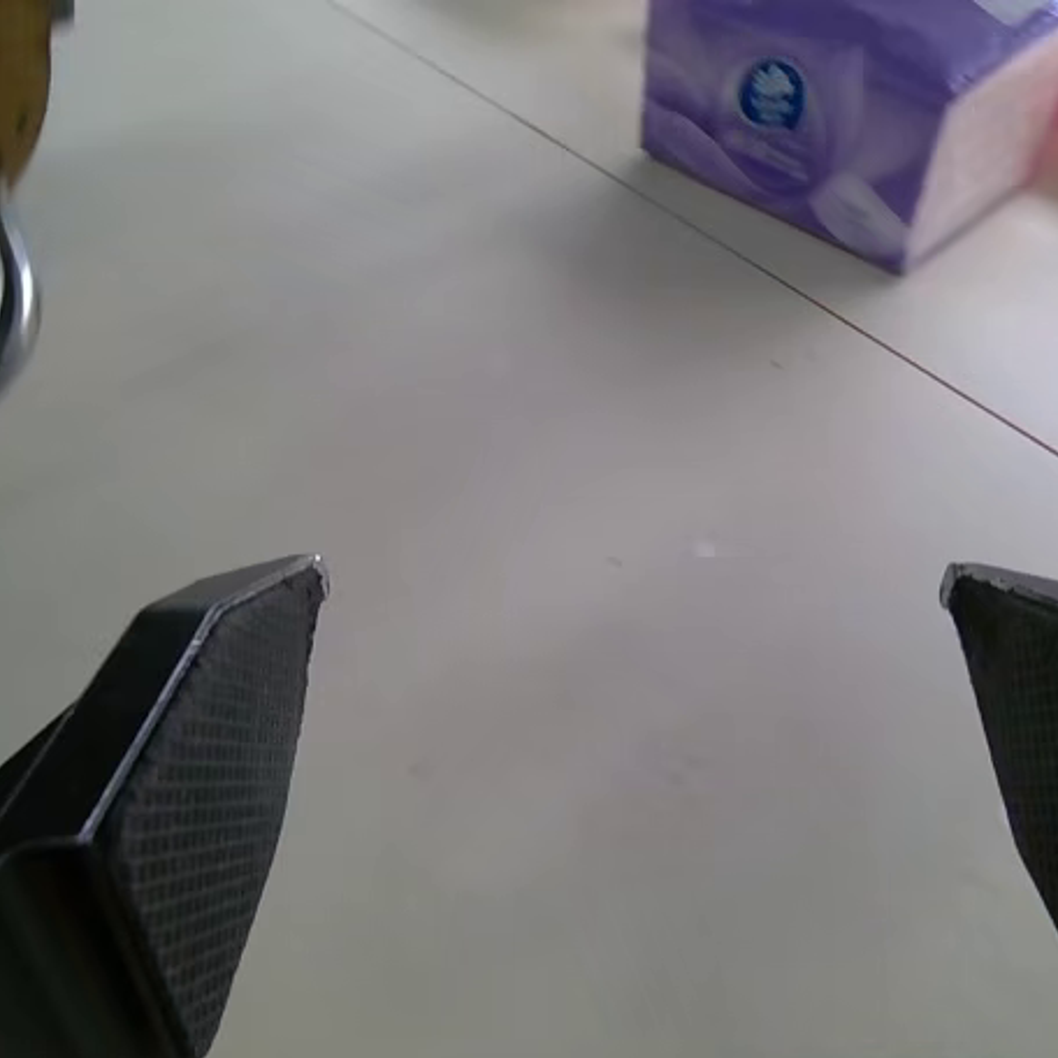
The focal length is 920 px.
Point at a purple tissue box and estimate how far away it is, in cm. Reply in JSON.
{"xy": [861, 105], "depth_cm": 27.1}
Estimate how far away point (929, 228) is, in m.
0.298
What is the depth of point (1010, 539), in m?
0.238
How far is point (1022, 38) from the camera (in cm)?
26.0
